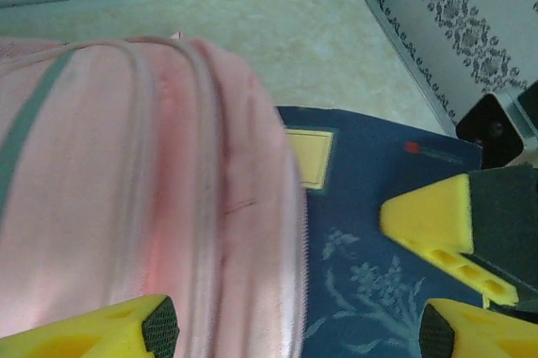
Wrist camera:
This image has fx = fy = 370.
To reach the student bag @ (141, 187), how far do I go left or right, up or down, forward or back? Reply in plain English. 66 mm to the left, 1 mm up and 68 mm forward, gripper frame.
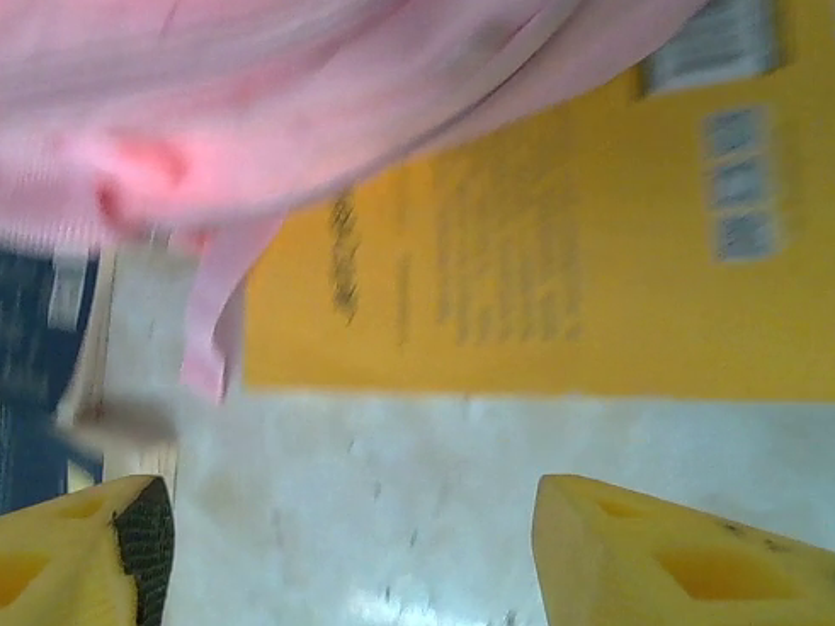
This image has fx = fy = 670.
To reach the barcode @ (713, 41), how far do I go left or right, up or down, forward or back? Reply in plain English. 108 mm to the right, 44 mm up and 134 mm forward, gripper frame.
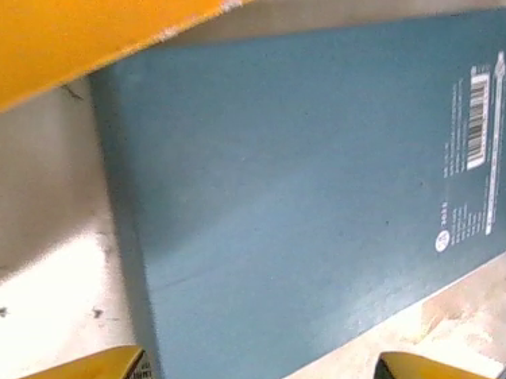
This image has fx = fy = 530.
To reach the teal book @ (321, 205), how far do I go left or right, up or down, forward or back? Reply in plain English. 16 mm to the right, 3 mm up and 57 mm forward, gripper frame.
